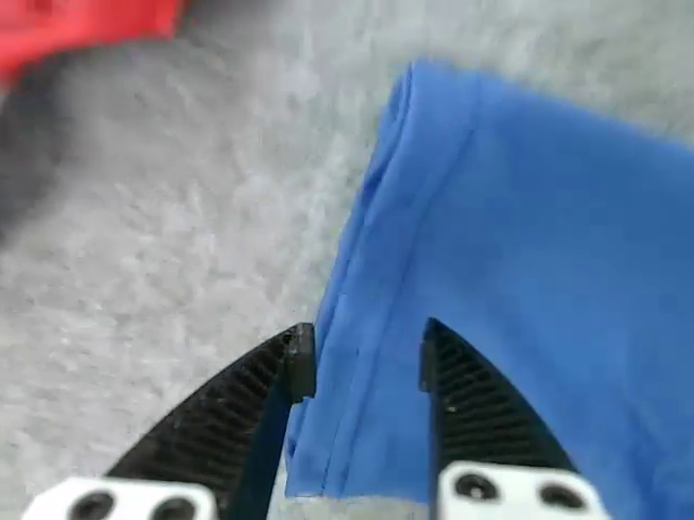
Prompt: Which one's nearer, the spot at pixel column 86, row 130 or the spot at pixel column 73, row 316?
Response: The spot at pixel column 86, row 130

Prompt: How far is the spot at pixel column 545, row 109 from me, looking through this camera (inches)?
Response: Approximately 5.2 in

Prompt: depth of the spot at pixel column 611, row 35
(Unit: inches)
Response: Approximately 5.1 in

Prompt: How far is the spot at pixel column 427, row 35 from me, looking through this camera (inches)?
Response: Approximately 5.1 in

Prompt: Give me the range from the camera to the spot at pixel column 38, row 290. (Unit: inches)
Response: Approximately 6.2 in

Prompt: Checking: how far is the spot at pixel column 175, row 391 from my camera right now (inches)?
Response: Approximately 6.9 in

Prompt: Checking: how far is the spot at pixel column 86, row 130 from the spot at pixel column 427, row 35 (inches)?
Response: Approximately 3.8 in

